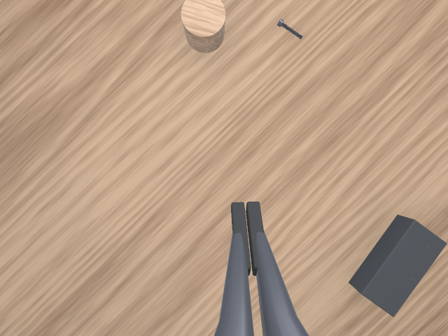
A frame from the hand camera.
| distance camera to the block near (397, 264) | 24.5 cm |
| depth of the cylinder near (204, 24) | 22.6 cm |
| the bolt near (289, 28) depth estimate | 25.8 cm |
